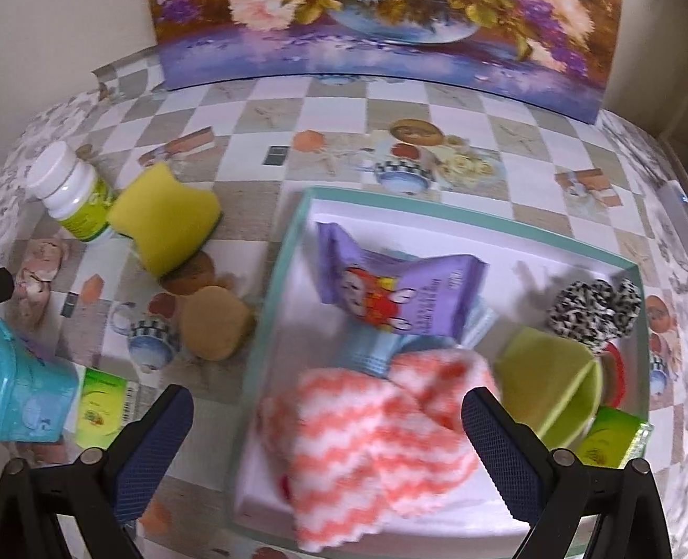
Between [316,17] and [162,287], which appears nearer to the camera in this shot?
[162,287]

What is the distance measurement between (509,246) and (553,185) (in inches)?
4.27

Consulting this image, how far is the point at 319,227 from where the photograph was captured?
0.176 m

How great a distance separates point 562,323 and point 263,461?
0.210 meters

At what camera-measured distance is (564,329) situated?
0.172m

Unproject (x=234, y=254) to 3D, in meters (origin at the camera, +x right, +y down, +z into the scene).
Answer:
(-0.083, -0.019, 0.236)

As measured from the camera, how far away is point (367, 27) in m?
0.280

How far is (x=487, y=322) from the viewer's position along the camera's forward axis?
0.184 meters

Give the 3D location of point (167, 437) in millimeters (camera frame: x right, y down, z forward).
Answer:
(-52, 47, 78)

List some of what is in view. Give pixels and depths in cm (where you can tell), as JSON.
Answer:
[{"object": "smooth matt cardboard box", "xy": [615, 439]}, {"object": "purple packet", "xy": [398, 290], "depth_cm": 15.6}, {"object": "coral-and-white cloth", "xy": [372, 443], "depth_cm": 14.5}]

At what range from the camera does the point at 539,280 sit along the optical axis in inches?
8.66

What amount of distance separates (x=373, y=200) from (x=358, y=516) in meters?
0.194

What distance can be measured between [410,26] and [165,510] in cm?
50.2

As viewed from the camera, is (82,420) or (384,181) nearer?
(82,420)

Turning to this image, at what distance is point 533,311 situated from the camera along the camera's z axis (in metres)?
0.210

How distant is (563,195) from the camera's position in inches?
10.11

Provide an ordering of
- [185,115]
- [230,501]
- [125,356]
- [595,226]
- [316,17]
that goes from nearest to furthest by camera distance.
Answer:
[230,501], [125,356], [595,226], [316,17], [185,115]

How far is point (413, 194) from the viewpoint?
255 millimetres
